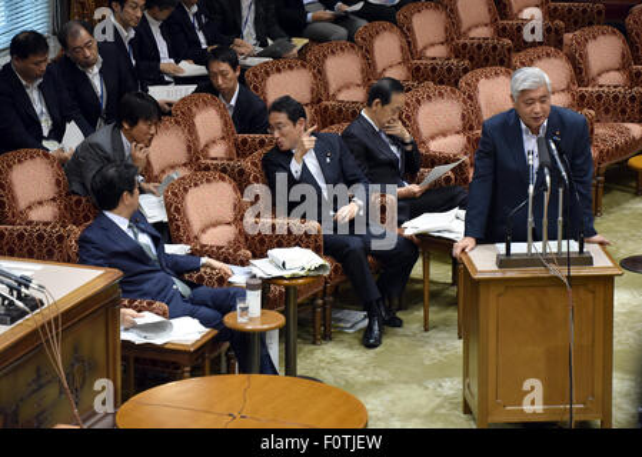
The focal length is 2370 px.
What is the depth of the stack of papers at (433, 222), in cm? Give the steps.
Edges: (402, 225), (463, 232)
Real size across the line of sight: about 30.7 cm
Apparent size = sqrt((463 - 402)^2 + (232 - 225)^2) = 61 px
Depth = focal length * real size / apparent size = 2370 * 30.7 / 61 = 1192.8 cm
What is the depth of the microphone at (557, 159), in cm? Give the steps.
Edges: (549, 139), (568, 185)
Real size across the line of sight: about 16.4 cm
Apparent size = sqrt((568 - 549)^2 + (185 - 139)^2) = 50 px
Depth = focal length * real size / apparent size = 2370 * 16.4 / 50 = 777.4 cm
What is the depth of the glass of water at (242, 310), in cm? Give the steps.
Edges: (241, 297), (243, 322)
Real size across the line of sight: about 9.4 cm
Apparent size = sqrt((243 - 241)^2 + (322 - 297)^2) = 25 px
Depth = focal length * real size / apparent size = 2370 * 9.4 / 25 = 891.1 cm
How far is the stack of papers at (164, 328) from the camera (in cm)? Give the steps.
Edges: (121, 327), (208, 330)
Real size across the line of sight: about 33.4 cm
Apparent size = sqrt((208 - 121)^2 + (330 - 327)^2) = 87 px
Depth = focal length * real size / apparent size = 2370 * 33.4 / 87 = 909.9 cm
